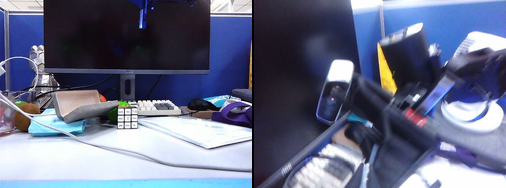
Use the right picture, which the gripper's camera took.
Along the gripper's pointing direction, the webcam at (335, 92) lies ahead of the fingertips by 9.5 cm.
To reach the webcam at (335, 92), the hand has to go left.
